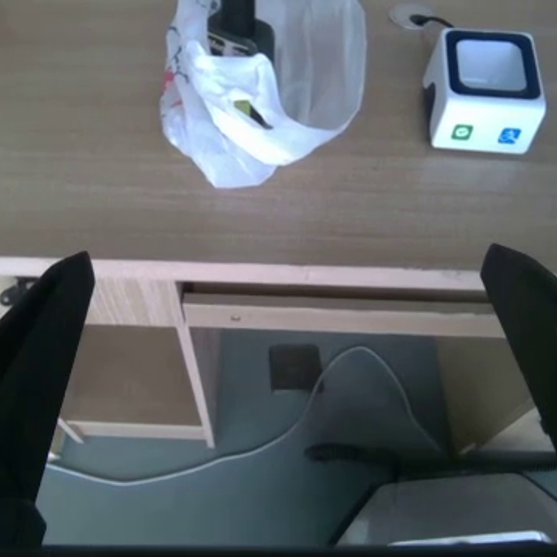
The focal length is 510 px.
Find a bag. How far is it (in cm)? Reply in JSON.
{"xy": [305, 95], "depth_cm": 53.3}
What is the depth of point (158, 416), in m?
0.968
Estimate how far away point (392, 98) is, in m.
0.559
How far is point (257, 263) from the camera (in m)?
0.432
